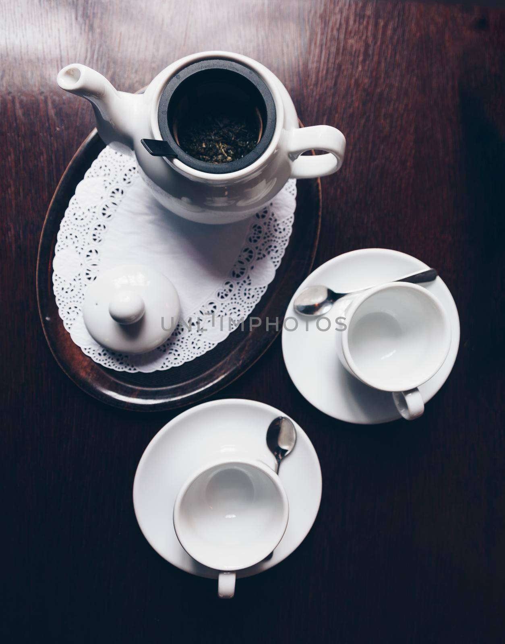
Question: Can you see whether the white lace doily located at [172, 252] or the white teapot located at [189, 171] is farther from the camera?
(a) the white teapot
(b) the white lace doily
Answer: (b) the white lace doily

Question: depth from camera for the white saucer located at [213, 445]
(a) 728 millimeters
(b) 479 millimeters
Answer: (b) 479 millimeters

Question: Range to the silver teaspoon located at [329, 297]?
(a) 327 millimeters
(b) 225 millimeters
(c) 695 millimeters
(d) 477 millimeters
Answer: (d) 477 millimeters

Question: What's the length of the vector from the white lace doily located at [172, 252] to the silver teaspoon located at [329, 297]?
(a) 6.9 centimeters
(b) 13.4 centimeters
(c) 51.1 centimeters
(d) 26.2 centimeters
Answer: (b) 13.4 centimeters

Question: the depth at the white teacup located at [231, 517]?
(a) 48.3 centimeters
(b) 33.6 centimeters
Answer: (a) 48.3 centimeters

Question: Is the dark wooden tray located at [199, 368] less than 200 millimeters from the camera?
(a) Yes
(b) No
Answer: (b) No

